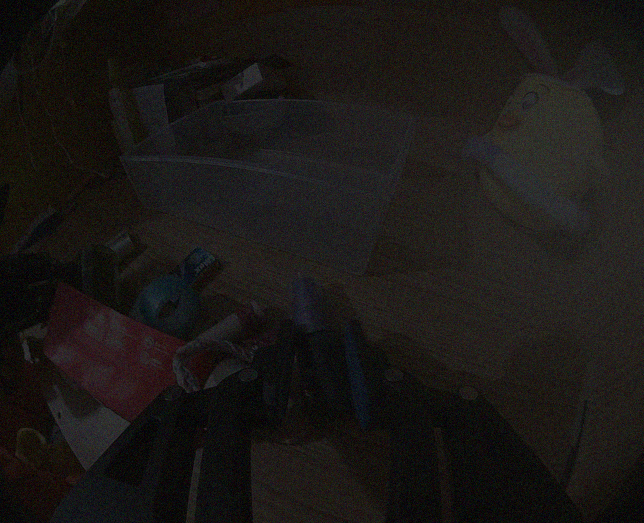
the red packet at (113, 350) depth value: 3.6 in.
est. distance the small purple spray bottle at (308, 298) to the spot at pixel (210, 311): 2.8 in.
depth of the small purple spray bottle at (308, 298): 5.7 in.
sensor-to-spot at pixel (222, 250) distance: 7.7 in.
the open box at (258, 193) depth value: 5.9 in.
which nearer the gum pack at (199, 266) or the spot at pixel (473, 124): The gum pack at (199, 266).
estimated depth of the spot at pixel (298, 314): 5.5 in.
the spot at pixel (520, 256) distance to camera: 7.1 in.
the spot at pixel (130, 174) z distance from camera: 7.5 in.
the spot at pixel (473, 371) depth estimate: 4.9 in.
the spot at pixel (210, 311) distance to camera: 6.2 in.
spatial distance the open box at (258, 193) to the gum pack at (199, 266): 2.9 in.
